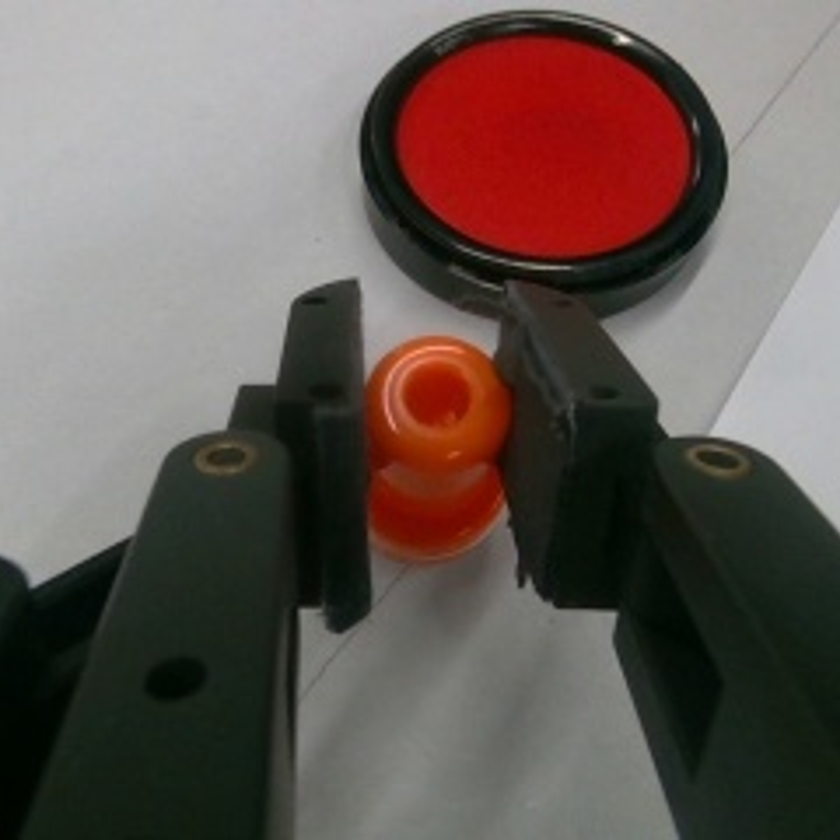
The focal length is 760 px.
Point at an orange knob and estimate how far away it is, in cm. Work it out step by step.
Pixel: (435, 393)
Endpoints: (437, 337), (437, 558)
Span in pixels = 558 - 337 = 221 px
Real span ~ 3.2 cm
Distance from the camera = focal length * real span / span in pixels = 760 * 3.2 / 221 = 11.0 cm
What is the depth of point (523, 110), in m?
0.14
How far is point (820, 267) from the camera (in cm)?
14.4
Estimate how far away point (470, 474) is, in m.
0.11
